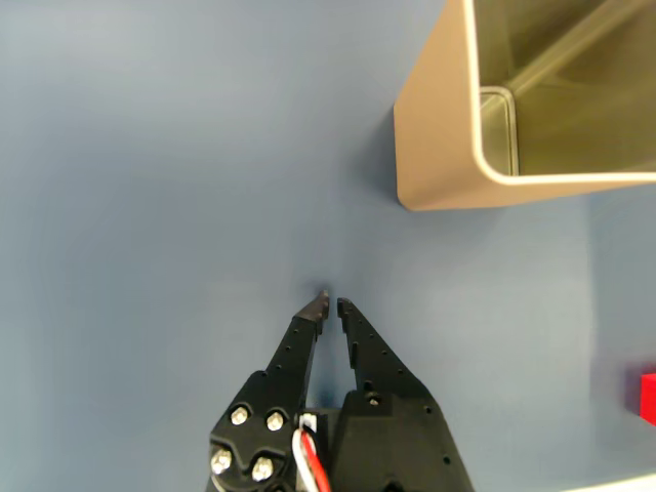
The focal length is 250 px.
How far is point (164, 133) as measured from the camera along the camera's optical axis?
0.167 meters

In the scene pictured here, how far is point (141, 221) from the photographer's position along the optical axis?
0.543ft

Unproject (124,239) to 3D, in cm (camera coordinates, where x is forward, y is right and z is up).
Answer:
(16.5, -12.9, 0.4)

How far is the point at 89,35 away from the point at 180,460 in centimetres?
29.1

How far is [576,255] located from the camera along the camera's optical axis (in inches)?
6.28

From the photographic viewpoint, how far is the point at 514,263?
0.526ft

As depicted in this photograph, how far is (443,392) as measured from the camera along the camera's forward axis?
159 mm

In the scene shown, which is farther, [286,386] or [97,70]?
[97,70]

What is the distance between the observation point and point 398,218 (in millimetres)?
163

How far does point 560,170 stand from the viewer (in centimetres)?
13.4

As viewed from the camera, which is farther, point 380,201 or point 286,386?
point 380,201

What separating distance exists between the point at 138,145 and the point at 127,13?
9.2 cm

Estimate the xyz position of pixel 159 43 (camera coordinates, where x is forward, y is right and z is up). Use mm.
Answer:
(167, -108, 136)

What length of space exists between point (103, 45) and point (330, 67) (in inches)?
6.14

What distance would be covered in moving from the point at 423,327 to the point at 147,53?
0.842ft

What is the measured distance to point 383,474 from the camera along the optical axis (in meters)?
0.063

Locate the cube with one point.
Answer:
(647, 399)
